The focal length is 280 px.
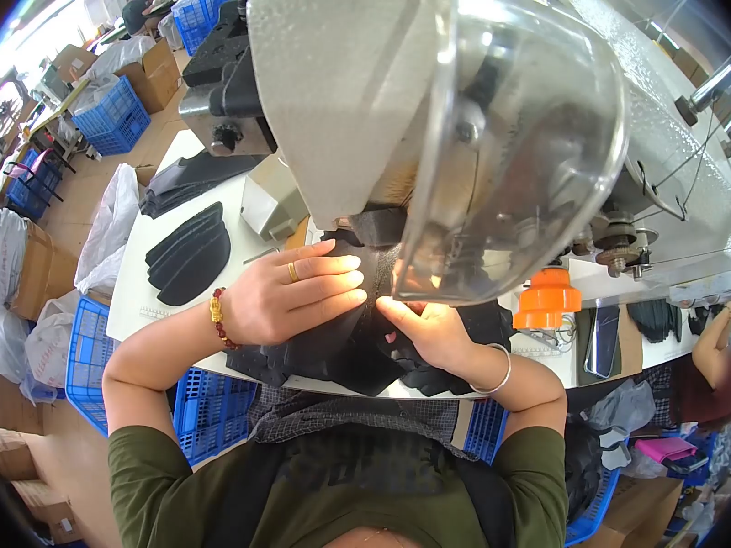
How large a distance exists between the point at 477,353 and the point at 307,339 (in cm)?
17.2

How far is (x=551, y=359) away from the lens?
1.355ft

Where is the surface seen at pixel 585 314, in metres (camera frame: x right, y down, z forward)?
(0.433, 0.084, 0.422)

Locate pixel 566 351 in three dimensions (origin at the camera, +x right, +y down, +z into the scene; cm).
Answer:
(37.6, 14.9, 41.4)

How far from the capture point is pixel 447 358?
0.253 meters

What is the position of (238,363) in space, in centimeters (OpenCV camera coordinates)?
(-20.0, 14.1, 39.5)

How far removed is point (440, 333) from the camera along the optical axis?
245 mm

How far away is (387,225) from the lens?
0.117 meters

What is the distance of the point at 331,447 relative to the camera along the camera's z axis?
25.7cm

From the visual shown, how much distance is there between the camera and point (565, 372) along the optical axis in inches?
15.79

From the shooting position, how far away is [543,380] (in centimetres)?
30.9

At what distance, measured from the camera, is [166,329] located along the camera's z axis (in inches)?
9.26

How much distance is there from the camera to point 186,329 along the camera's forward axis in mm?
237
